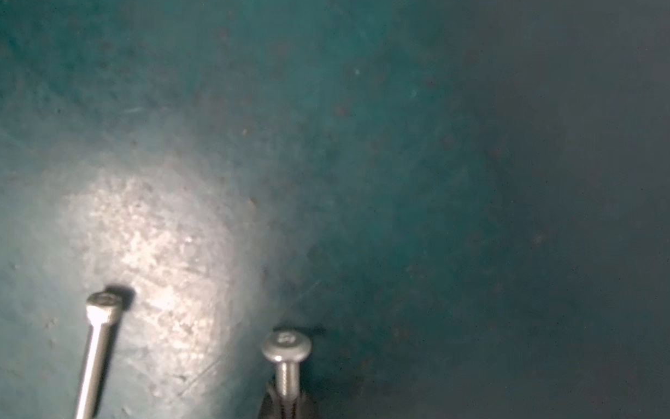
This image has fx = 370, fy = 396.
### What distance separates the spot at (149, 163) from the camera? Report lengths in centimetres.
About 8.9 cm.

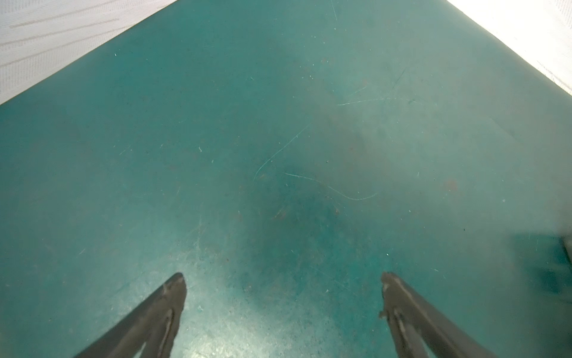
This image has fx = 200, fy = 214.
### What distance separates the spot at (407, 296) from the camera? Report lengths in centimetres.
About 8.1 cm.

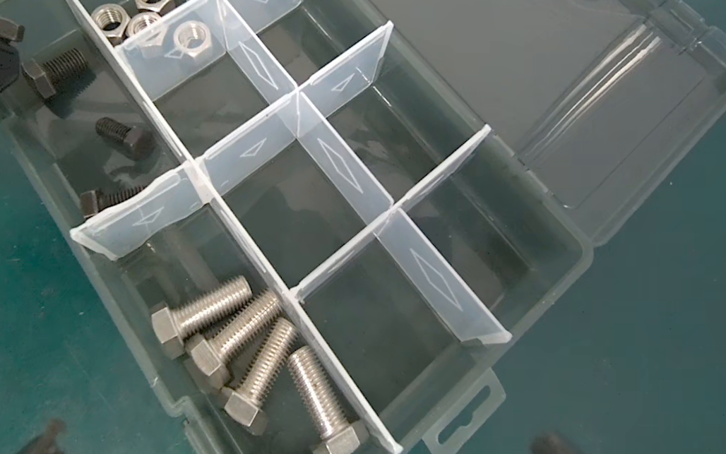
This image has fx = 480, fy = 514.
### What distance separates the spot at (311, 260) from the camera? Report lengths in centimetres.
About 27.1 cm.

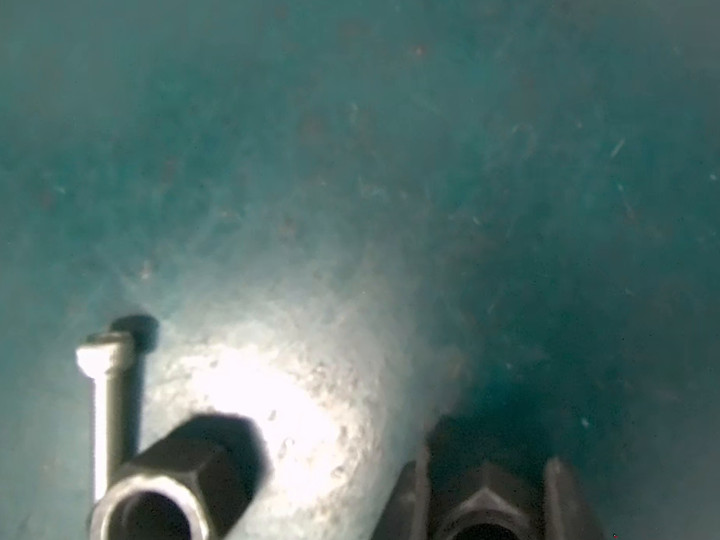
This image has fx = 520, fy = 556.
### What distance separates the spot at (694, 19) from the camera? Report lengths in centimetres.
About 8.1 cm.

